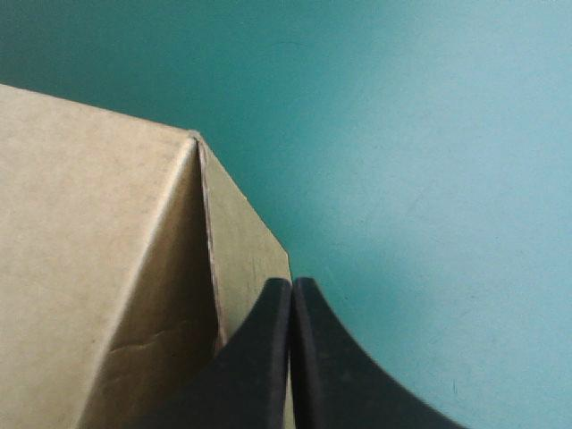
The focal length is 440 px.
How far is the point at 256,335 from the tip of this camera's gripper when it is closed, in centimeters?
3.6

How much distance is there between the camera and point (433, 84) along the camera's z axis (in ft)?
0.975

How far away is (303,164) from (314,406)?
24.7cm

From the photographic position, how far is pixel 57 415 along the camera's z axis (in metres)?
0.106

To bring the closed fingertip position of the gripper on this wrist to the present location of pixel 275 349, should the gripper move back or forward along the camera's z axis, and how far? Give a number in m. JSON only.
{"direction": "back", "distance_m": 0.039}

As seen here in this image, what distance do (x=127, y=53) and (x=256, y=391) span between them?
13.03 inches

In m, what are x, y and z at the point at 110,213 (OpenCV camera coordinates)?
(-0.048, 0.005, 0.121)

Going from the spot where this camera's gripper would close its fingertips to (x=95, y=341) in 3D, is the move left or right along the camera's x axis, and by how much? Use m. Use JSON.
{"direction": "left", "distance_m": 0.049}

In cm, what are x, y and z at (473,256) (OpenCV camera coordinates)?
(11.7, 3.9, 27.6)

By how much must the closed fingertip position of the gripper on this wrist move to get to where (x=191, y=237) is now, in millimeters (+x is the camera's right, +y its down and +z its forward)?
(-30, -19, 15)

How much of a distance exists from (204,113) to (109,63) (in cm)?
9.0

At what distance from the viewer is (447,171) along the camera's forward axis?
0.287 meters

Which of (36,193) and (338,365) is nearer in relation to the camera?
(338,365)

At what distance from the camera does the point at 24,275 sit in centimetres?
11.8

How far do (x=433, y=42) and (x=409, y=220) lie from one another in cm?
12.2

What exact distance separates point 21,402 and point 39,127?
0.075m

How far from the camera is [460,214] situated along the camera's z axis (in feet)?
0.924

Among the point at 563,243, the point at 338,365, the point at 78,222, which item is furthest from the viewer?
the point at 563,243

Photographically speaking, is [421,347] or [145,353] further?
[421,347]

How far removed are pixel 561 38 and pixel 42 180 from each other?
30.7 centimetres

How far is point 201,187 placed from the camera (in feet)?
0.444

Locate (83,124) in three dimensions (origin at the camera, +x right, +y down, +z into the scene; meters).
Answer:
(-0.060, -0.020, 0.132)

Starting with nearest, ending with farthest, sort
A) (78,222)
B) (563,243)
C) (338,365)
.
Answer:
(338,365), (78,222), (563,243)

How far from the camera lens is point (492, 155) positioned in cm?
28.3

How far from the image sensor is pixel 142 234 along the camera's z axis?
11.8cm

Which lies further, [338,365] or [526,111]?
[526,111]

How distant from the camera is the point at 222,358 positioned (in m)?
0.079
